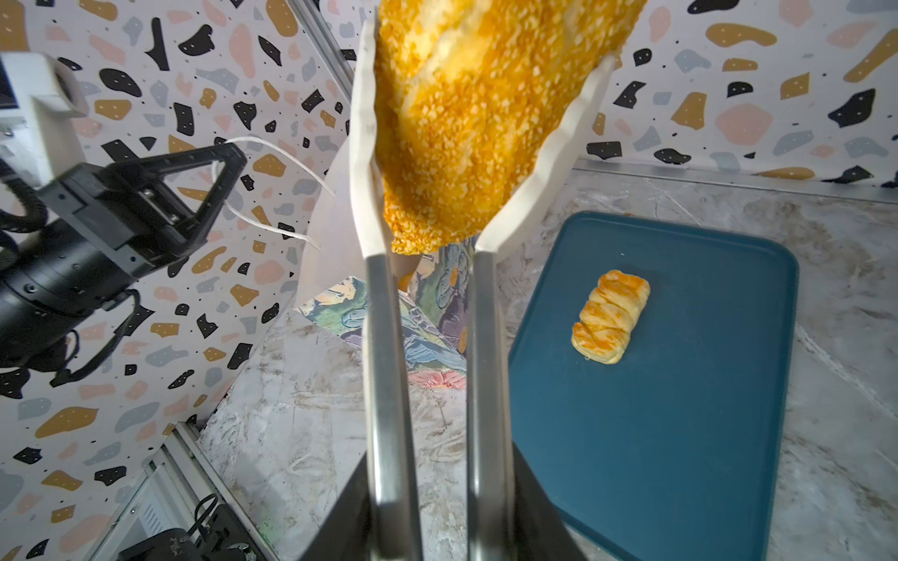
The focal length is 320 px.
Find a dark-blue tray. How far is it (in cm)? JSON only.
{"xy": [647, 439], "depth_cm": 34.4}
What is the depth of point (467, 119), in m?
0.098
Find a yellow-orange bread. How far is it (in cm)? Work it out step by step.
Location: (609, 314)
Opposite edges: (590, 358), (627, 274)
Apparent span = √((627 - 590)² + (358 - 274)²) = 92 px
True span ≈ 11.0 cm
Distance = focal length · true span / apparent span = 320 · 11.0 / 92 = 38.3 cm
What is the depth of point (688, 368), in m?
0.360
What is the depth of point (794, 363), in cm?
33.5
